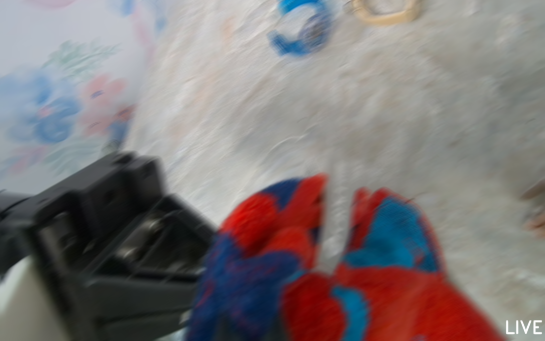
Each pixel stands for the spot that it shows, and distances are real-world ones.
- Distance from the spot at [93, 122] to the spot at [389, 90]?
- approximately 61.2 cm
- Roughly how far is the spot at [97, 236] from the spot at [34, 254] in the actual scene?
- approximately 2.4 cm
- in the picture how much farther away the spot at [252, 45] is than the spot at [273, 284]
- approximately 30.7 cm
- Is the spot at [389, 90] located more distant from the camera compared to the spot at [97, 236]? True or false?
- true
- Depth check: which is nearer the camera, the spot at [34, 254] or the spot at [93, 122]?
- the spot at [34, 254]
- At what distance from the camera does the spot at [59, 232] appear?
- approximately 11.3 cm
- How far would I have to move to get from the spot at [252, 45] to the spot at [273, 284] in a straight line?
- approximately 37.1 cm
